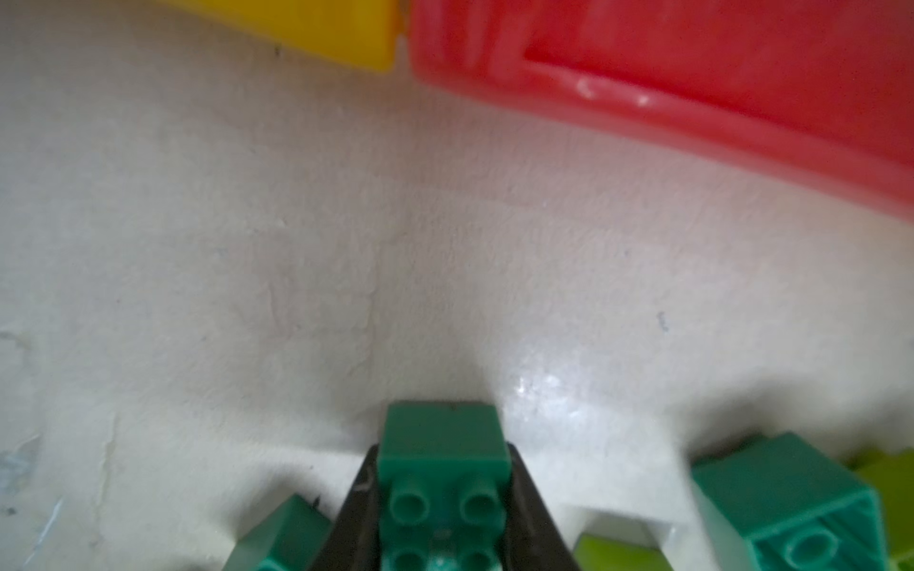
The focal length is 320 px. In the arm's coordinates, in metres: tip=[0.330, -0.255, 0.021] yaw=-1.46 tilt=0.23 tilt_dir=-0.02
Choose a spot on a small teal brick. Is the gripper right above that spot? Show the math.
Small teal brick: at (442, 445)
Where the gripper would land: (436, 460)
Offset right in the picture ≈ 0.002 m
Offset up in the picture ≈ 0.014 m
Picture right, in the arm's axes = (cos(yaw), sin(yaw)) = (cos(-1.46), sin(-1.46)) = (0.111, -0.994)
Picture up, in the arm's axes = (-sin(yaw), cos(yaw)) = (0.994, 0.111)
Move = offset right × picture right + offset up × picture up = 0.002 × (0.111, -0.994) + 0.014 × (0.994, 0.111) = (0.014, 0.000) m
Target = tip + move = (0.330, -0.255) + (0.014, 0.000) = (0.344, -0.255) m
Distance to move = √(0.014² + 0.000²) = 0.014 m
Lined up (within 0.02 m)? 0.014 < 0.02, so yes
